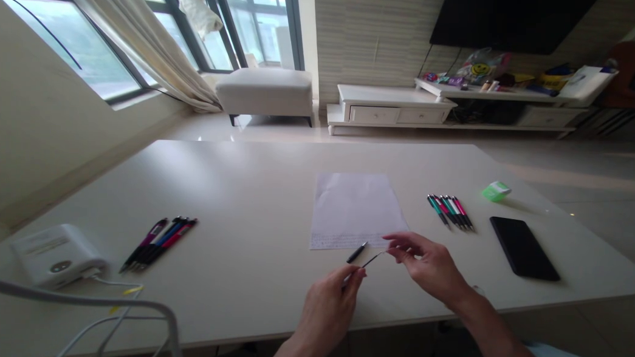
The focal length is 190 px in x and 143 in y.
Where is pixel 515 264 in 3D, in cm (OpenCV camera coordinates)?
(37.8, 21.9, 29.1)

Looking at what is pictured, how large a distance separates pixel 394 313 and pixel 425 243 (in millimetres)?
171

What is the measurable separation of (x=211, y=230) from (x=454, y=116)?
231.6 cm

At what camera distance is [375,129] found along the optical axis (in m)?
1.75

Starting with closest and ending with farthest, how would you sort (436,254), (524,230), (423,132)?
1. (436,254)
2. (524,230)
3. (423,132)

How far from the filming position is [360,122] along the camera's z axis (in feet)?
4.98

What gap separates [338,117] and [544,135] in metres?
2.18

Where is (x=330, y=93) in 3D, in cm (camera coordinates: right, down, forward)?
(13.9, -102.9, 185.9)

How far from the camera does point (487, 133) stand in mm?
1534

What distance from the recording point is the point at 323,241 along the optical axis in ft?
1.25

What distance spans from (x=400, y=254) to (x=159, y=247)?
432 mm

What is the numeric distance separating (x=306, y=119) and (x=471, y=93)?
133.7 centimetres

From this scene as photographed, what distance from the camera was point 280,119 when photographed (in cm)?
177.8

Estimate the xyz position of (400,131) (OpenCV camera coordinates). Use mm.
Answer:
(762, -563, 1692)

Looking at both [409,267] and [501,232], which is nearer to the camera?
[409,267]

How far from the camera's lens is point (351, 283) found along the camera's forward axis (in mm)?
250

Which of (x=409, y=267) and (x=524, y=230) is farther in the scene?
(x=524, y=230)

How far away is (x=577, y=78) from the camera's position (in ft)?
4.02

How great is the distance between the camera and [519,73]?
1.42 m

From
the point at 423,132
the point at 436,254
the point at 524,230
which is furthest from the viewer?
the point at 423,132

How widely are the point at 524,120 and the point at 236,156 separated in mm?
2615

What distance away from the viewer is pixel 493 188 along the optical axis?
42.8 centimetres
